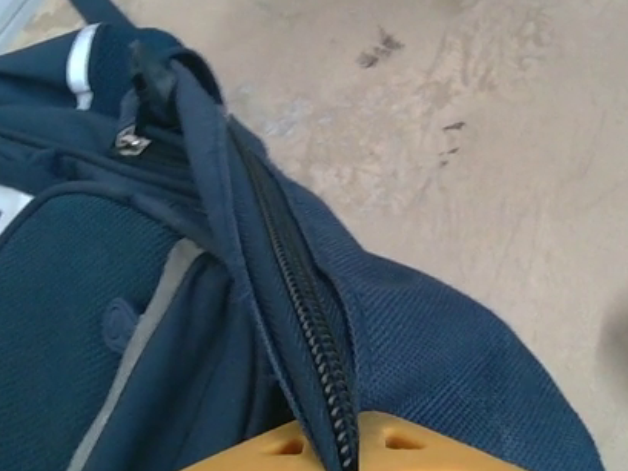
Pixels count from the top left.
Find the distance between point (46, 227) and the camera. I need it in centimeters.
Answer:
around 22.6 cm
Tell me the distance between the camera and point (255, 69). I need it in centimeters.
Answer:
around 37.3 cm
How far away does point (31, 111) sit from the point where this was shot (centimeters)?
Answer:
around 28.5 cm
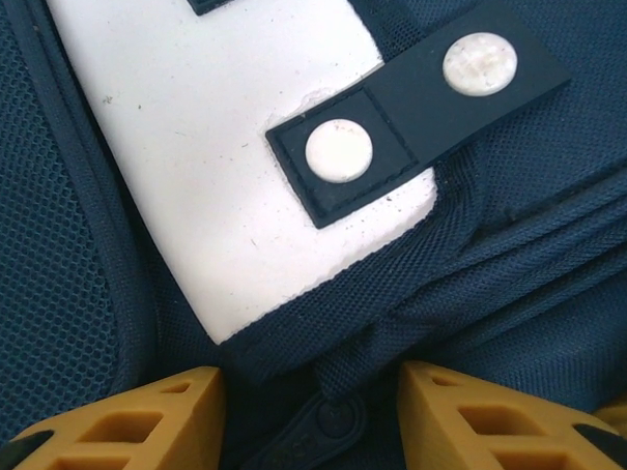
Find the distance between point (8, 50) and the camera. I need it in centimeters.
Answer:
around 8.9 cm
Tell me the distance between the camera and point (397, 429). I need it in centimeters.
Answer:
around 9.1 cm
How far away does point (355, 245) sit from the point where this was shot (centimeters)?
Answer:
around 8.1 cm
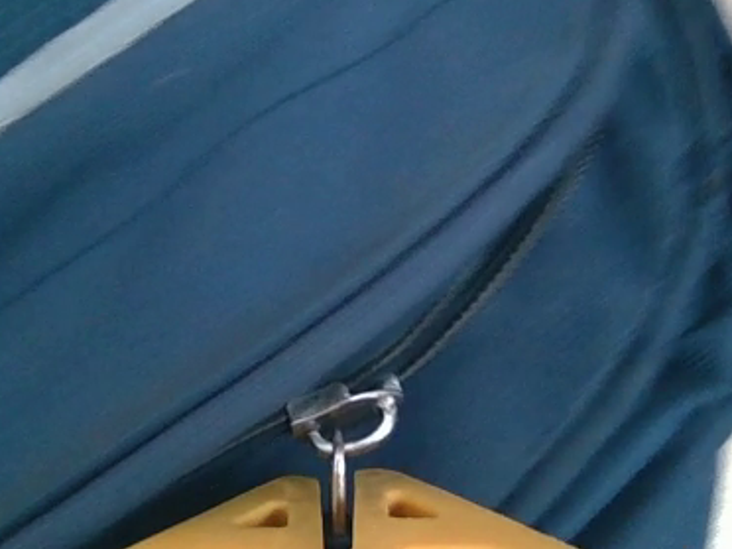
Find the distance between point (603, 347) and the camera. I need it in centimeters.
Answer:
around 13.3 cm
Tell me the distance between the camera and point (331, 532). I need it in centimeters.
Answer:
around 7.8 cm
How far away does point (272, 457) sit from the point where this was shot (centimeters)?
Answer:
around 10.6 cm
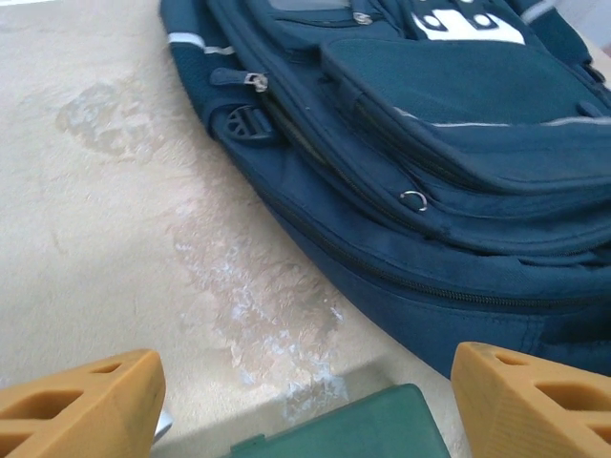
Find the distance between point (85, 419) and the camera. I need it in centimeters.
Answer:
around 6.3 cm
Tell me the distance between the camera and point (501, 363). I need it in centimeters.
Answer:
around 7.7 cm
How far away does point (212, 119) sit from the point where this was shot (centimeters)?
Answer:
around 25.1 cm
